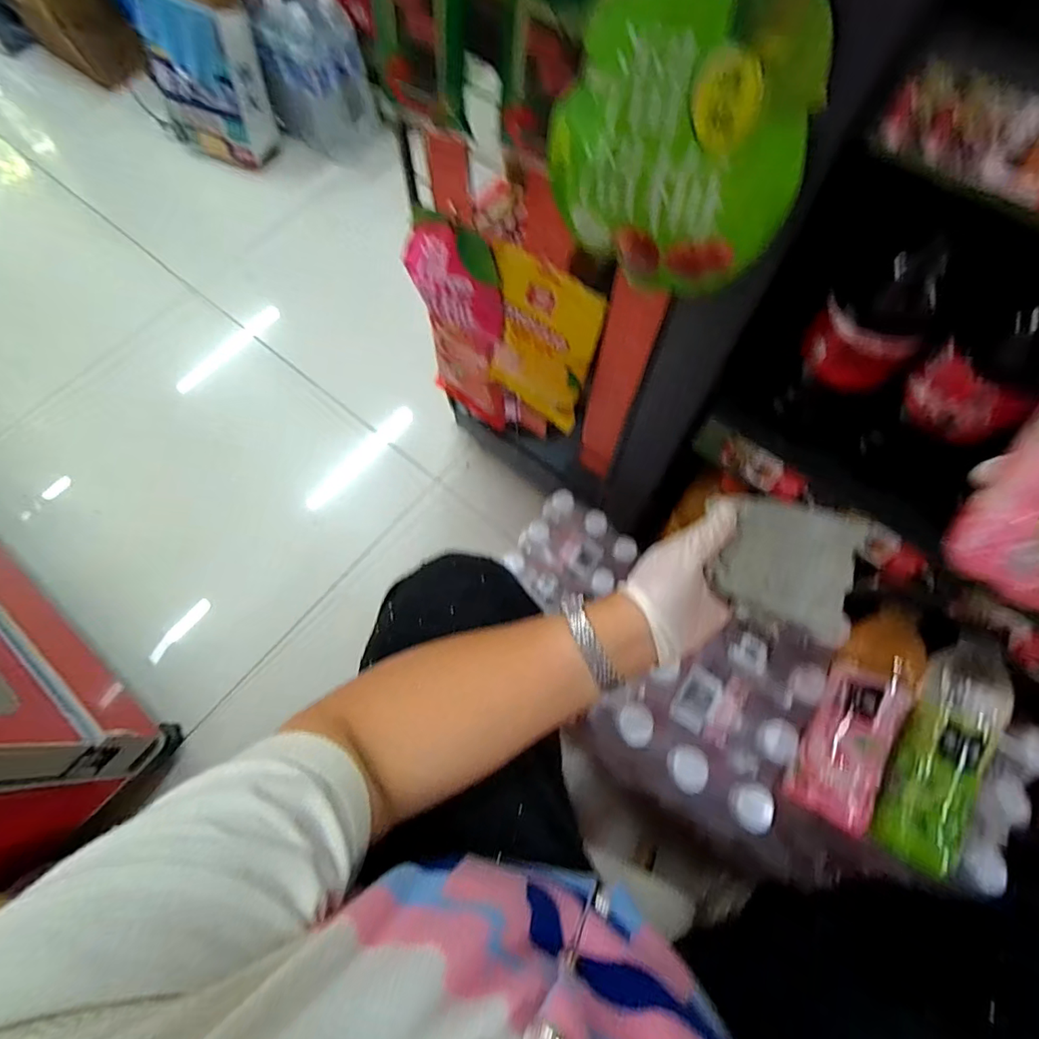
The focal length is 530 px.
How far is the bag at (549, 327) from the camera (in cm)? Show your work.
Opposite edges: (496, 243), (569, 433)
Real span ≈ 23.5 cm
Apparent span = √((569 − 496)² + (433 − 243)²) = 204 px
Depth = focal length × real span ÷ apparent span = 530 × 23.5 ÷ 204 = 61.1 cm
